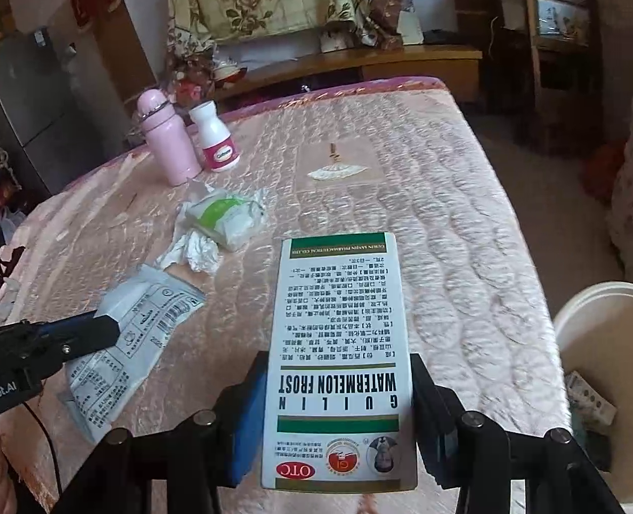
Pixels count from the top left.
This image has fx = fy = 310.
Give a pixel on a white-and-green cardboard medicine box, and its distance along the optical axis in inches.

(340, 350), 4.0 inches

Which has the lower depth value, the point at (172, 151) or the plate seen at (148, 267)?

The camera can't see the plate from here.

